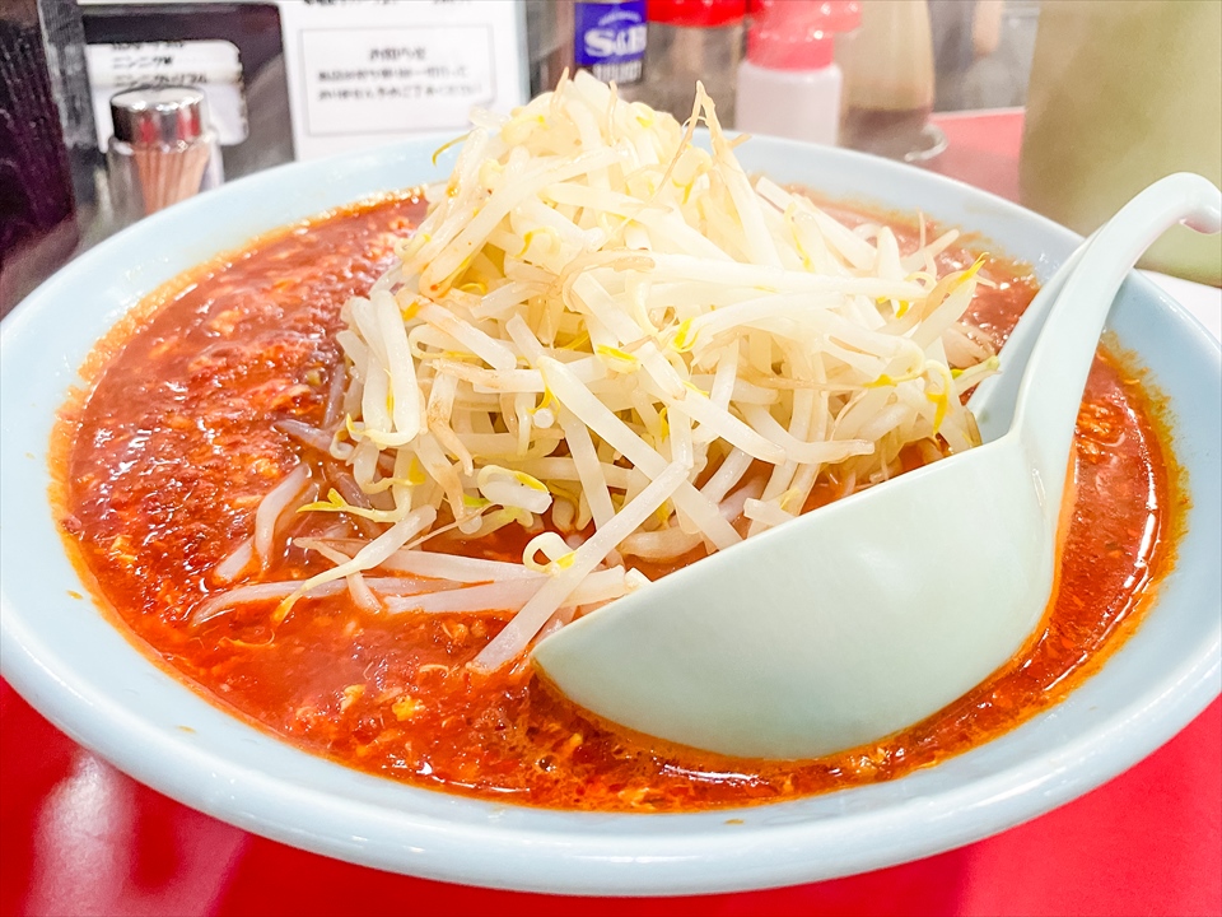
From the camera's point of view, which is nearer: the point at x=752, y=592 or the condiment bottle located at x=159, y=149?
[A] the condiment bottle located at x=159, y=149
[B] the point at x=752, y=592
B
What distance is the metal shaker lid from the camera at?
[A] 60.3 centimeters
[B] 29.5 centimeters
A
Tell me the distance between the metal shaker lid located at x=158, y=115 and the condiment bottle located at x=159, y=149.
1.5 centimeters.
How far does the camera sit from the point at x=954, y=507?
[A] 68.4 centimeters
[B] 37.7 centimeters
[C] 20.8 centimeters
B
